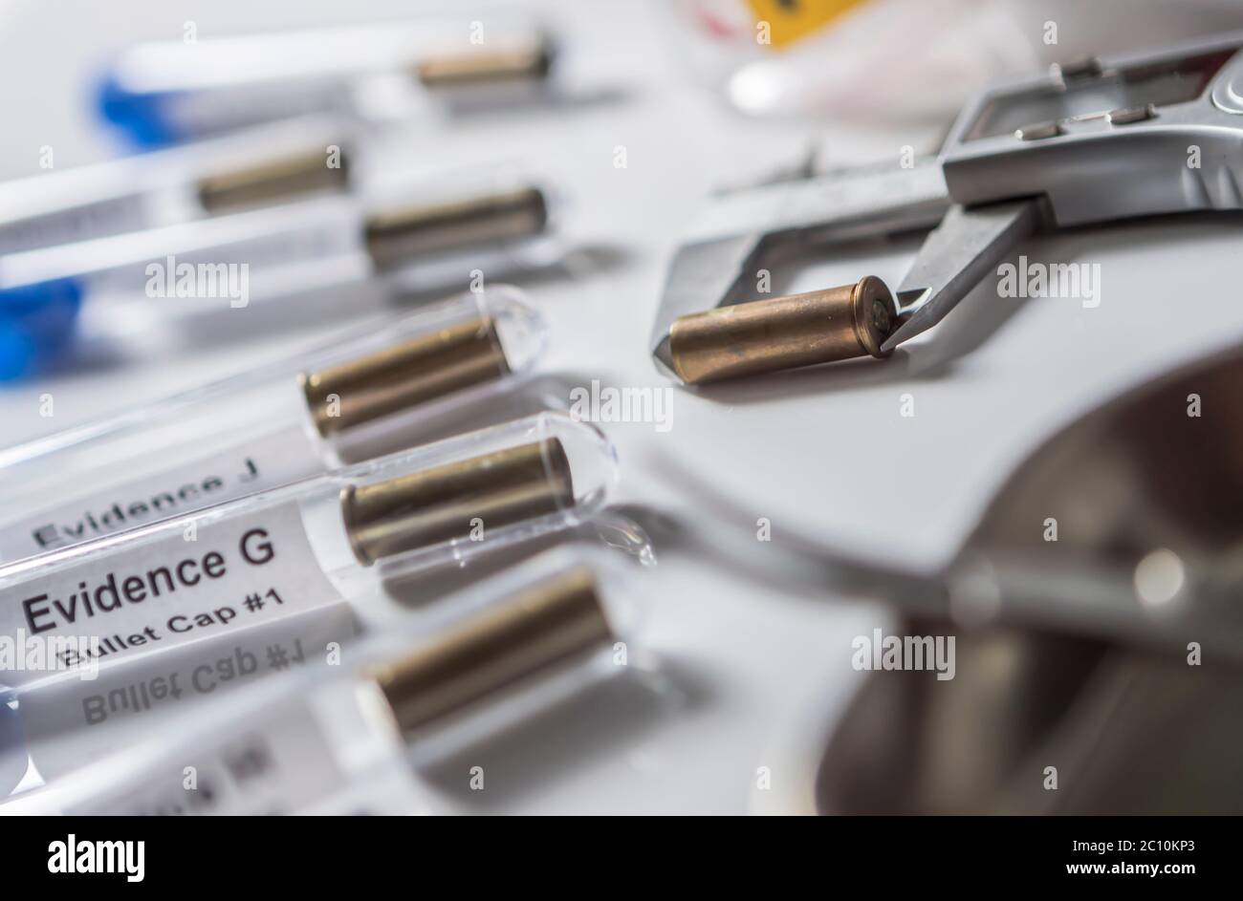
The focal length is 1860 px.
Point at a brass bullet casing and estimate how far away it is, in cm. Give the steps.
Location: (496, 649)
Opposite edges: (389, 703), (598, 596)
Size in pixels = √((598 − 389)² + (703 − 596)²) = 235 px
Physical size ≈ 2.5 cm
Depth = focal length × physical size / size in pixels = 1860 × 2.5 / 235 = 19.8 cm
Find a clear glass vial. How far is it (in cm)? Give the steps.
Location: (327, 75)
Opposite edges: (99, 95), (555, 53)
Size in pixels = √((555 − 99)² + (95 − 53)²) = 458 px
Physical size ≈ 8.2 cm
Depth = focal length × physical size / size in pixels = 1860 × 8.2 / 458 = 33.3 cm
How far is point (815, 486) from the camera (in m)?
0.216
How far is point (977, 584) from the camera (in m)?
0.206
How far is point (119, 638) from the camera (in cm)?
21.9
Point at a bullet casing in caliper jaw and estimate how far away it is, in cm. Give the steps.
Location: (783, 333)
Opposite edges: (671, 353), (895, 311)
Size in pixels = √((895 − 671)² + (353 − 311)²) = 228 px
Physical size ≈ 2.8 cm
Depth = focal length × physical size / size in pixels = 1860 × 2.8 / 228 = 22.8 cm
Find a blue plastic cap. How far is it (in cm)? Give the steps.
Location: (137, 114)
Opposite edges: (99, 87), (177, 141)
Size in pixels = √((177 − 99)² + (141 − 87)²) = 95 px
Physical size ≈ 1.7 cm
Depth = focal length × physical size / size in pixels = 1860 × 1.7 / 95 = 33.3 cm
